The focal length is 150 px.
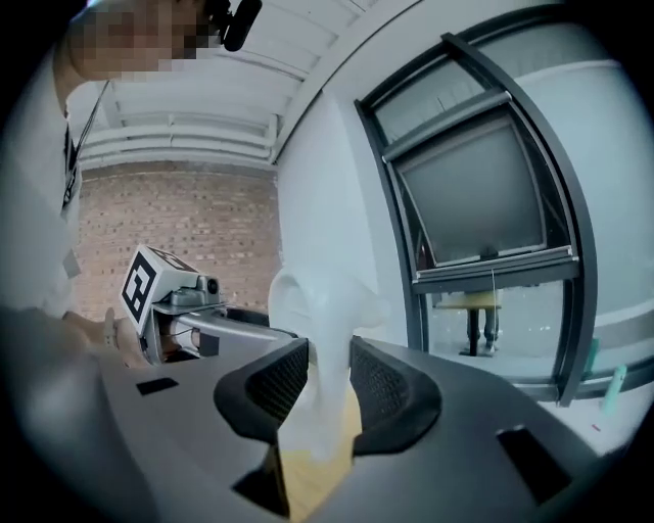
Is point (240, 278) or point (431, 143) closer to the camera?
point (431, 143)

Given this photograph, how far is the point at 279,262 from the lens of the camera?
5.605 feet

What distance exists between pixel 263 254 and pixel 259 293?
1.373ft

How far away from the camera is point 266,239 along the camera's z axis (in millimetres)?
1656

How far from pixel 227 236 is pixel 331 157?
1237 mm

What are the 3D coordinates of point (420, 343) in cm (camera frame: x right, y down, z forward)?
(58.0, 52.5, 81.3)

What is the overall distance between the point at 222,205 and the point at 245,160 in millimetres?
604

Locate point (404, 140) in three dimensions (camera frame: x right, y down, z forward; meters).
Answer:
(0.490, -0.770, 0.786)

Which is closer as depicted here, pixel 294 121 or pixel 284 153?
pixel 294 121

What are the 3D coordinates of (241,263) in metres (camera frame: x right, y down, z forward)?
(-0.879, 0.031, 1.456)

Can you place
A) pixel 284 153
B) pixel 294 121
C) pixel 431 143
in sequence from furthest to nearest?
pixel 284 153, pixel 294 121, pixel 431 143

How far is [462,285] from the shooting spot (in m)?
0.611

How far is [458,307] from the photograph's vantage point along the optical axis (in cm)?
90.0

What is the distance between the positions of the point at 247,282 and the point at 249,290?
8.6 centimetres

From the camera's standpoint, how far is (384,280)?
72.3 cm

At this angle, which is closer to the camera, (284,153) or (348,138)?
(348,138)

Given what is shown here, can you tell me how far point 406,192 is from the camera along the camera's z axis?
3.083 ft

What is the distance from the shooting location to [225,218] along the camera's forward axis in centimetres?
141.2

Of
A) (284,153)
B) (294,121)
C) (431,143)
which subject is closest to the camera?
(431,143)

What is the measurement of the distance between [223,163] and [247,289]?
4.906ft

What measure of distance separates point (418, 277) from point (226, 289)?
1.589m

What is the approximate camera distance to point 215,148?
1.159 meters

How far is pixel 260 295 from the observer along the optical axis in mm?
1509
